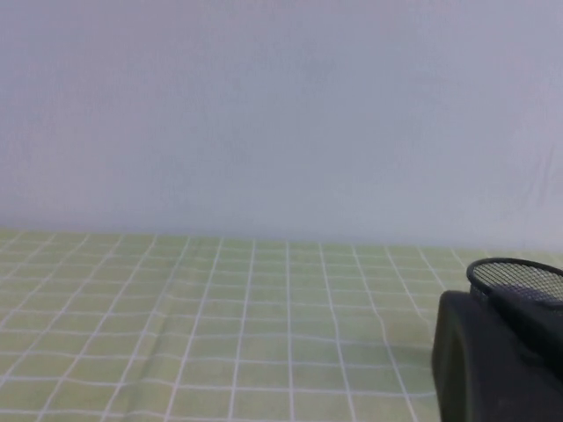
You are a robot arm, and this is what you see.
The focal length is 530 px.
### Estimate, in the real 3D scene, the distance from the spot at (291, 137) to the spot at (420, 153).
18.3 cm

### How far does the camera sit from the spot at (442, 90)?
71.9 cm

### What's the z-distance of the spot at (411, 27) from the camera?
68.8 cm

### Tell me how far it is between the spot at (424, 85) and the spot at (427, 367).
39.3 cm

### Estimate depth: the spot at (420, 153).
75.3 cm

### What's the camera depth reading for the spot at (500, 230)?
79.4 cm

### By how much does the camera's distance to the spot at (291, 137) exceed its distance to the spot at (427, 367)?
25.6 cm

